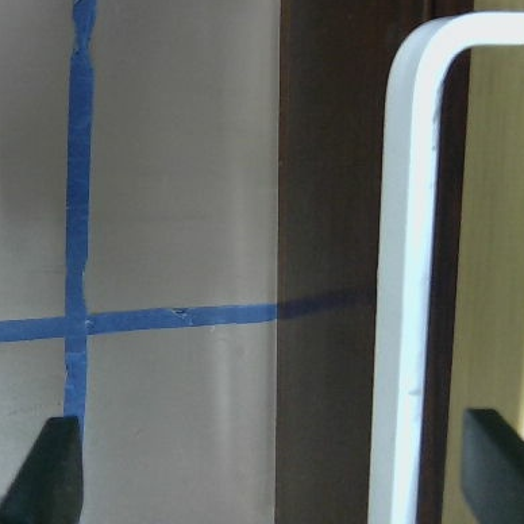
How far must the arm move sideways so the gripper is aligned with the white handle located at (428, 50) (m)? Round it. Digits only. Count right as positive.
+0.04

